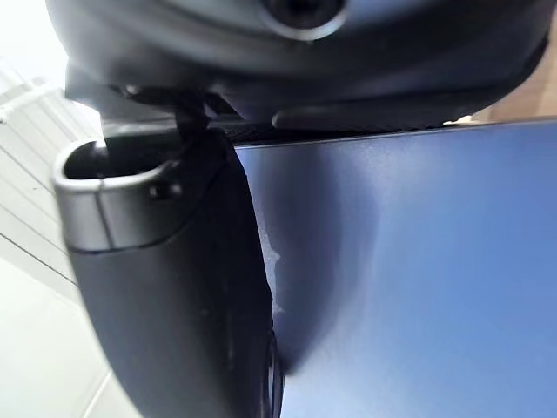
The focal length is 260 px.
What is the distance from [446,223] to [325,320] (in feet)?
0.20

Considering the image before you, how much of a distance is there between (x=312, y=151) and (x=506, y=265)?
0.08 m

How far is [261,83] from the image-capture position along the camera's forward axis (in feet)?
0.16

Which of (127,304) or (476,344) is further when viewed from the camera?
(476,344)

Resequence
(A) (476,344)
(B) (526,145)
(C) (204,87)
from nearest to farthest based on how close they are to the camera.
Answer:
(C) (204,87) < (B) (526,145) < (A) (476,344)

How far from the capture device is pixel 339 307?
0.362ft

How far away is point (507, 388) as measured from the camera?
0.10 m

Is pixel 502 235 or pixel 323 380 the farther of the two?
pixel 323 380

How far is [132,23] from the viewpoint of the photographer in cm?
4.0

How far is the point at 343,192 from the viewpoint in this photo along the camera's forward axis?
0.290 ft

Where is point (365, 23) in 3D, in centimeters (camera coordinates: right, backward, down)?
(1.3, -4.1, -3.0)

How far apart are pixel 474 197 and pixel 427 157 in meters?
0.02

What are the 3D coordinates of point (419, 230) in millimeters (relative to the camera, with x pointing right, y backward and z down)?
(47, -91, 6)

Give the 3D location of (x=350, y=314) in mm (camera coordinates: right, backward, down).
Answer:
(28, -110, 42)

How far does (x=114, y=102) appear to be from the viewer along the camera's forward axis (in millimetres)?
49

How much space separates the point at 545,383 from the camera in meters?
0.10

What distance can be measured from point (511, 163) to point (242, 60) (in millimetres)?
84

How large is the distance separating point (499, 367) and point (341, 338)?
2.41 inches

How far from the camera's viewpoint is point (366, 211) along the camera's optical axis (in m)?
0.09

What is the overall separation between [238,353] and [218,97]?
63mm

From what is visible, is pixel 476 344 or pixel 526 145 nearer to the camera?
pixel 526 145

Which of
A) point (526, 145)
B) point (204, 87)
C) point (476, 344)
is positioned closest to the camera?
point (204, 87)

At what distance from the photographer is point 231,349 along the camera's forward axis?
67 millimetres
